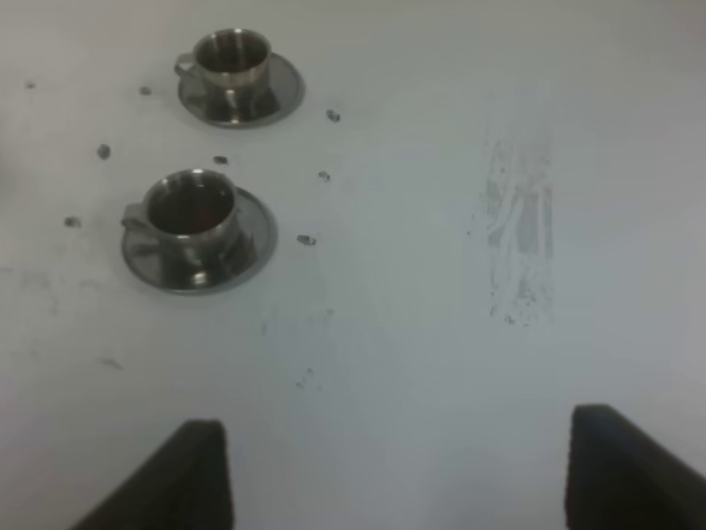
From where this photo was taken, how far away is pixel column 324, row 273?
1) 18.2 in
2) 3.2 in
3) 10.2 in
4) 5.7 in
1
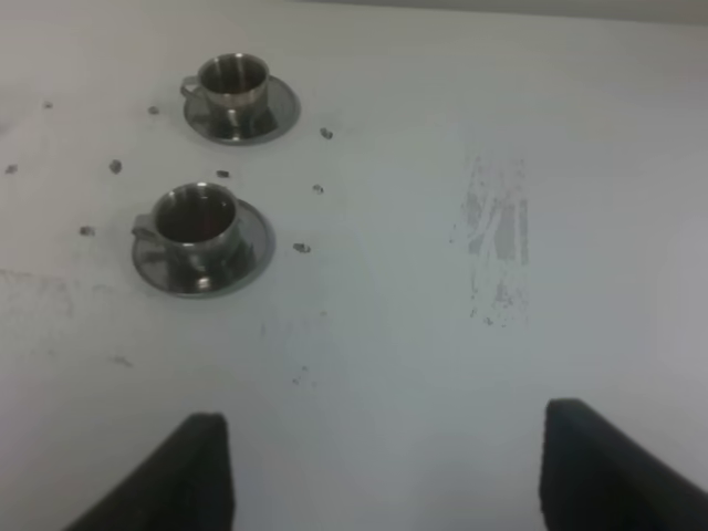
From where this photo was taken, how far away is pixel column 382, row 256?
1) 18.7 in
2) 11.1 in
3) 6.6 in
1
